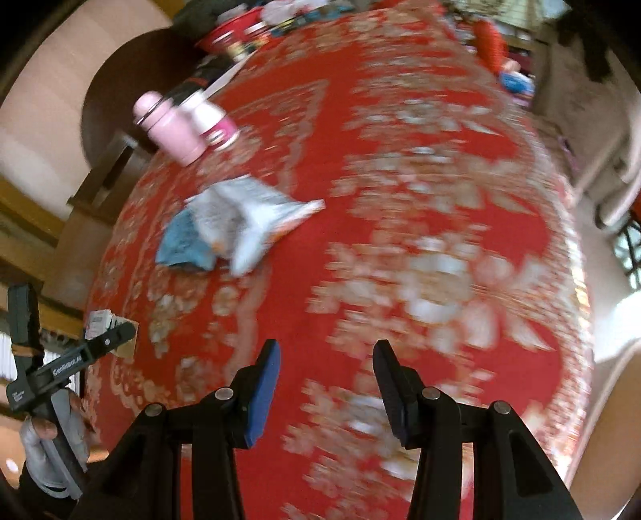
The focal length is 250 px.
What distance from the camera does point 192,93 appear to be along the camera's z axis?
0.68 m

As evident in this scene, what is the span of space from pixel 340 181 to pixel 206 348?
0.639 feet

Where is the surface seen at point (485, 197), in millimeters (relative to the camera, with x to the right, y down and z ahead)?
(128, -69, 155)

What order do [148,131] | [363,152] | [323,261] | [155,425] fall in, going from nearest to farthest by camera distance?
1. [155,425]
2. [323,261]
3. [363,152]
4. [148,131]

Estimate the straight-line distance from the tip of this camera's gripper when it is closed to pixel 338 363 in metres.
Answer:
0.03

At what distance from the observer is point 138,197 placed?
446 millimetres

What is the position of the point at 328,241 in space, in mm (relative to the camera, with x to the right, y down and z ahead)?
(5, -33, 192)

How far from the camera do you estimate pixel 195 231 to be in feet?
0.75

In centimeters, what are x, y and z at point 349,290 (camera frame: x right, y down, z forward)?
(1.9, 0.4, 17.1)

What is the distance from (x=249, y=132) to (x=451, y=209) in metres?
0.32

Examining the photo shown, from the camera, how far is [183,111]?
0.25 meters

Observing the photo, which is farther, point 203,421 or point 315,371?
point 315,371

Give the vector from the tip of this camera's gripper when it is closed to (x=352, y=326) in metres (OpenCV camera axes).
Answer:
(0.019, -0.008, 0.032)

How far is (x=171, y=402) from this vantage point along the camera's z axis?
19.6 cm

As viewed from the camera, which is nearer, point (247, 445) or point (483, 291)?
point (247, 445)

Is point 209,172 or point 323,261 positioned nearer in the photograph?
point 323,261

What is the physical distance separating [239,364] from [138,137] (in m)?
1.15

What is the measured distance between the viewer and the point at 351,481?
122mm

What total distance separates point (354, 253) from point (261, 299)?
0.272 feet

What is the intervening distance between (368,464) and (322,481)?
0.04m

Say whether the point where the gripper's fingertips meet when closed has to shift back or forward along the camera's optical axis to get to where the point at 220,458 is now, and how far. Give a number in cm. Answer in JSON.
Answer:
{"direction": "back", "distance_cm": 8.1}

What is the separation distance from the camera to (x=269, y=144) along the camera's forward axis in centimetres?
28.3

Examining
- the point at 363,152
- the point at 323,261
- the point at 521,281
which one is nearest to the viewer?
the point at 521,281

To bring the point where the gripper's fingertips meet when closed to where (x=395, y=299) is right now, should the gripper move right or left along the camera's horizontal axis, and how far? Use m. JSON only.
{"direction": "right", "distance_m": 0.046}

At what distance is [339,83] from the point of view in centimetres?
29.7

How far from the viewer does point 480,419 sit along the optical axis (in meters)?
0.06

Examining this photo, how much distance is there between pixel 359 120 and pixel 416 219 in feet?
0.53
